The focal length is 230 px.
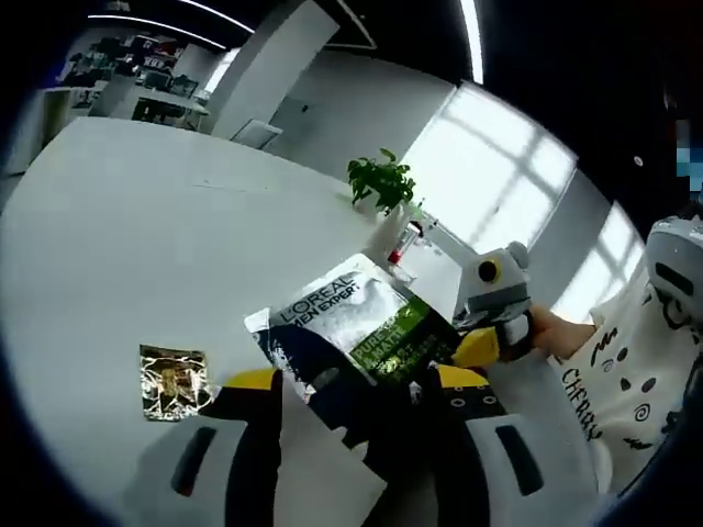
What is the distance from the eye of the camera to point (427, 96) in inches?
89.28

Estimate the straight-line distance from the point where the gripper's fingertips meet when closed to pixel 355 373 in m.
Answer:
0.01

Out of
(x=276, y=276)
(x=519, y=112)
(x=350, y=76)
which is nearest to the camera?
(x=276, y=276)

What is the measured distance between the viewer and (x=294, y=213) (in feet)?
1.89

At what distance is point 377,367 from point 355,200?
106.0 centimetres

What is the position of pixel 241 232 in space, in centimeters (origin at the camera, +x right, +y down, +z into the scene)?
(-19.5, -5.2, 35.7)

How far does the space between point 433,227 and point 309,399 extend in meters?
1.90

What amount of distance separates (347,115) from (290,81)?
0.92m

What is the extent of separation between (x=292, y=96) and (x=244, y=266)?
3.79 m

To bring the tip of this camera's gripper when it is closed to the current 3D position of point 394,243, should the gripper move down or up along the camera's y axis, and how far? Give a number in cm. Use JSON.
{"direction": "up", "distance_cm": 7.1}

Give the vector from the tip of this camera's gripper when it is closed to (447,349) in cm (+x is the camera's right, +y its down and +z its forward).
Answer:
(6.5, 1.0, 2.0)

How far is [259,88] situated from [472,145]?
8.502 ft

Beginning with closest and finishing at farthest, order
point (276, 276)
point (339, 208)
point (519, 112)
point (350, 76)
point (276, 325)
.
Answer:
point (276, 325) → point (276, 276) → point (339, 208) → point (519, 112) → point (350, 76)

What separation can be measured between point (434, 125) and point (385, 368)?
293.3cm

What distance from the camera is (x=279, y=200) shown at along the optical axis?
0.59m

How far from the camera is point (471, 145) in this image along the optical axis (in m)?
2.21

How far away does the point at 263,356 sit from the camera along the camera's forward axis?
0.662 ft

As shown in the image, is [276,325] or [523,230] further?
[523,230]

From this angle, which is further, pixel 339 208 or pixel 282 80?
pixel 282 80

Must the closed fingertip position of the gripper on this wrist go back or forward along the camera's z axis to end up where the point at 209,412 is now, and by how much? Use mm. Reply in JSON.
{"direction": "back", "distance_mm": 66}

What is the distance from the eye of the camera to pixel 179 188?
0.33 meters

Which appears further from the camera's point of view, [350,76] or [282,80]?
[350,76]

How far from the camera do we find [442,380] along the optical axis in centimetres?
8.5

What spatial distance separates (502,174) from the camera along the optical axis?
211.7cm

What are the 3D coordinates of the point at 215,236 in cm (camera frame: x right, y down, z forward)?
(-21.2, -3.9, 30.2)

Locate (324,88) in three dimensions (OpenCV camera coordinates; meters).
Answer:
(-0.473, -2.571, 2.698)

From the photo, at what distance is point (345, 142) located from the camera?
8.888 feet
